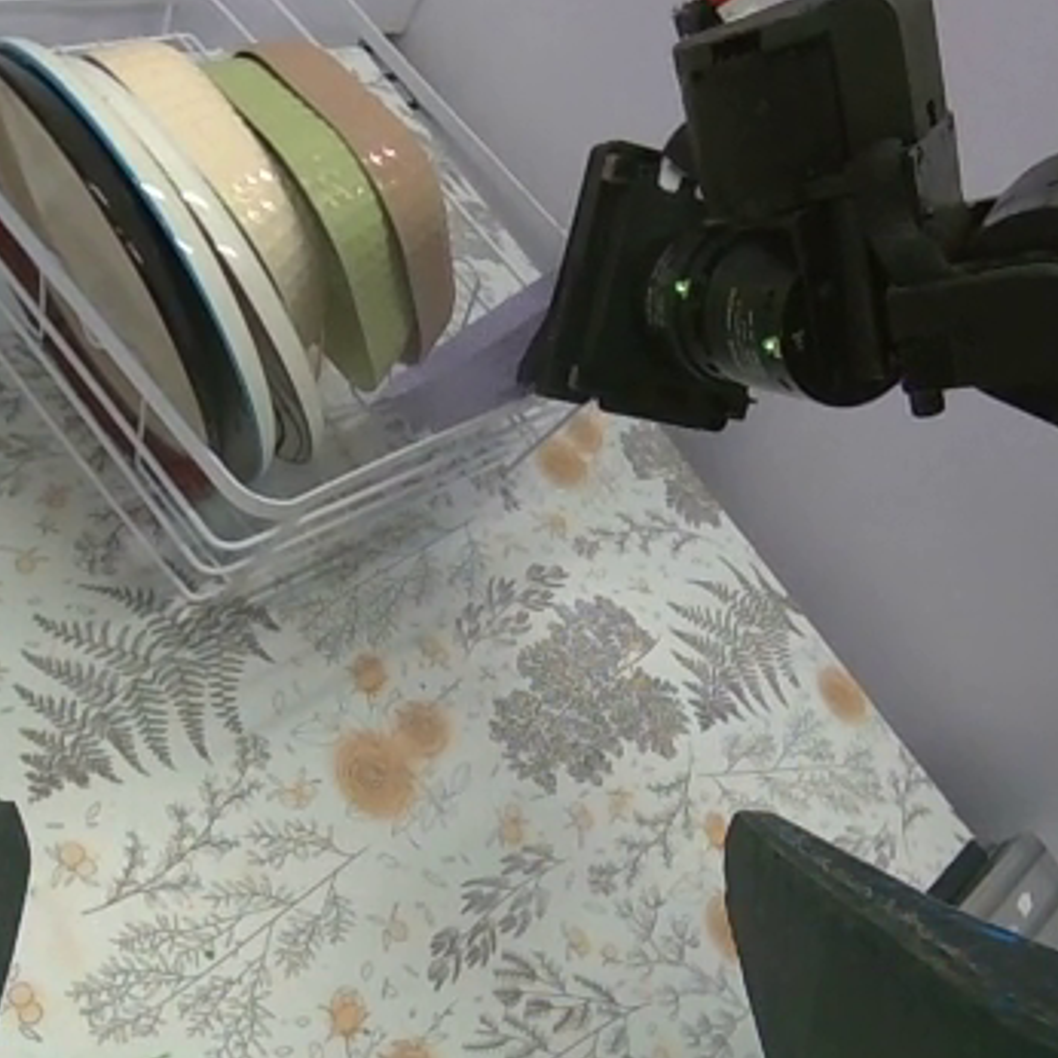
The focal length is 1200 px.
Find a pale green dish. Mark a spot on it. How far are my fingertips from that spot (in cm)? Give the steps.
Where the fingertips would meet: at (371, 835), depth: about 14.9 cm
Pale green dish: at (368, 298), depth: about 50.8 cm
Ahead = object depth - fingertip depth = 50.8 - 14.9 = 35.9 cm
Right of the fingertips: about -0.5 cm
Down from the fingertips: about -18.4 cm
Straight-line distance = sqrt(ahead^2 + right^2 + down^2) = sqrt(35.9^2 + (-0.5)^2 + (-18.4)^2) = 40.3 cm
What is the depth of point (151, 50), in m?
0.487
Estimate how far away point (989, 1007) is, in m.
0.086
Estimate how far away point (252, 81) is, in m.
0.498
